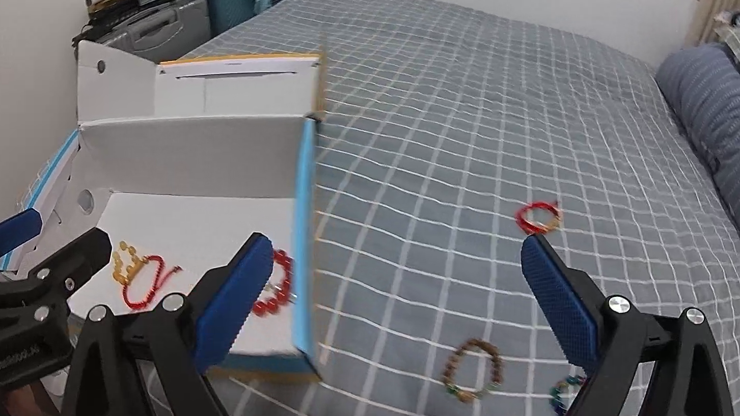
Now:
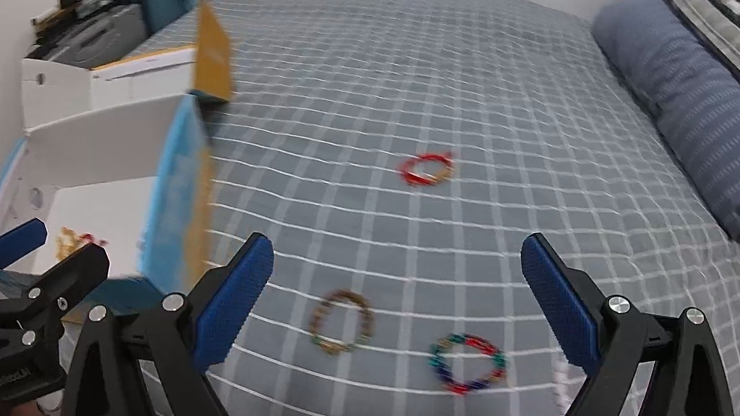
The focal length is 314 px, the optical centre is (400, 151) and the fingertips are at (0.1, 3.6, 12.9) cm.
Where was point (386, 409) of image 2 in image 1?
out of view
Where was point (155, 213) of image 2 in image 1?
[302, 257]
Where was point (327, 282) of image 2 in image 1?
[458, 331]
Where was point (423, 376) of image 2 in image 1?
out of view
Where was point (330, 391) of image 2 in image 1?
out of view
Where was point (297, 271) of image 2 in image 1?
[428, 320]
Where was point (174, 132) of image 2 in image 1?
[304, 162]
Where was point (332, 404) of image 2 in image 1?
out of view
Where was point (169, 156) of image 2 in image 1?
[303, 189]
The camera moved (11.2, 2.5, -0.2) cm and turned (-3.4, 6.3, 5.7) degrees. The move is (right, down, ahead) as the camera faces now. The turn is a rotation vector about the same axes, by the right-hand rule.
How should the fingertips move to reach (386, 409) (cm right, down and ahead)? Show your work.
Match in image 1: out of view, so can't triangulate
Depth ~ 18.7 cm
Right of the camera ~ -1.1 cm
Down from the camera ~ 20.6 cm
Offset = (right, down, depth) - fingertips = (-1.1, 20.6, 18.7) - (0.1, 3.6, 12.9) = (-1.2, 17.0, 5.8) cm
If I closed now, would that point be between the fingertips? no
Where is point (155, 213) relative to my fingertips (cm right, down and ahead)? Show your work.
Match in image 1: (302, 257)
Lens distortion: too large to triangulate
Depth ~ 18.0 cm
Right of the camera ~ -18.5 cm
Down from the camera ~ 4.7 cm
Offset = (right, down, depth) - fingertips = (-18.5, 4.7, 18.0) - (0.1, 3.6, 12.9) = (-18.6, 1.1, 5.1) cm
If I closed now, would that point be between the fingertips? no
